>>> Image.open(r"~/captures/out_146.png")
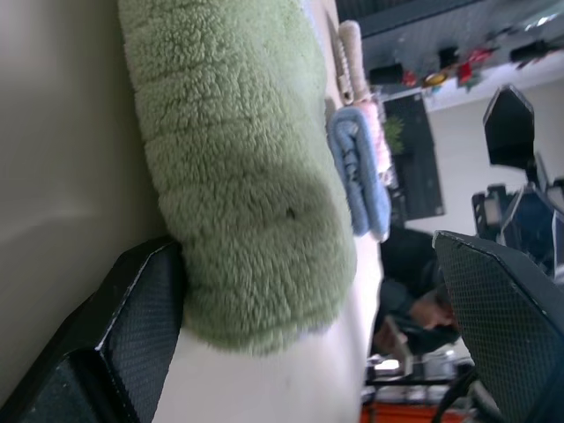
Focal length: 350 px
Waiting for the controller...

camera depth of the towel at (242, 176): 0.080m
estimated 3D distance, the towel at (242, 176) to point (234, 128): 0.011m
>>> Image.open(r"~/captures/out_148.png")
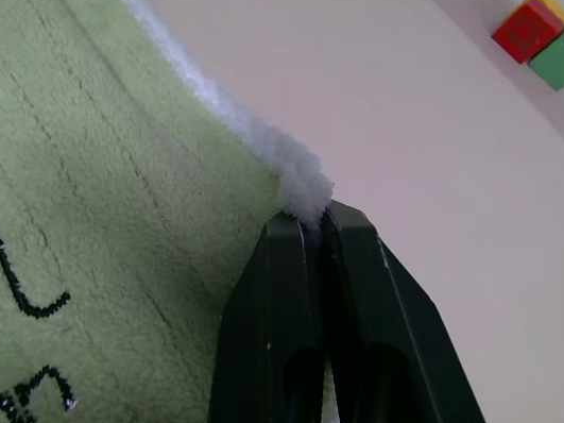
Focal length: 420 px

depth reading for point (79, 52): 0.104m
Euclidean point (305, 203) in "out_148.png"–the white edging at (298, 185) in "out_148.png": 0.006m
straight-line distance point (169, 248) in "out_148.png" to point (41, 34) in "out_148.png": 0.067m
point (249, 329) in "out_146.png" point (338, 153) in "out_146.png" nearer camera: point (249, 329) in "out_146.png"
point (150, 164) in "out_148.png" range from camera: 0.096m
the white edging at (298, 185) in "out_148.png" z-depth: 0.088m
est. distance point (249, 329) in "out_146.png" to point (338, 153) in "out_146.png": 0.318m
